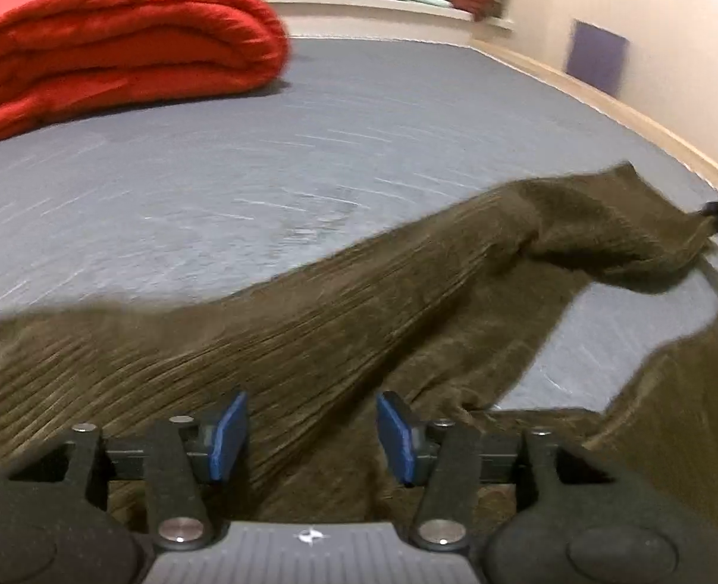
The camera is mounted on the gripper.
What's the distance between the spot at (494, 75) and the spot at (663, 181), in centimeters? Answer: It's about 53.2 cm.
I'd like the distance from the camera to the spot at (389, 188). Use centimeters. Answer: Somewhere near 44.9 cm.
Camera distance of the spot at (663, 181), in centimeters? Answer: 59.2 cm from the camera.
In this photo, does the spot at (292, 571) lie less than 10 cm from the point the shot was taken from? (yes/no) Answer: Yes
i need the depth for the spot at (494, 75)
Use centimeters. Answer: Its depth is about 96.0 cm.
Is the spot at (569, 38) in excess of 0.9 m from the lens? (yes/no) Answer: Yes
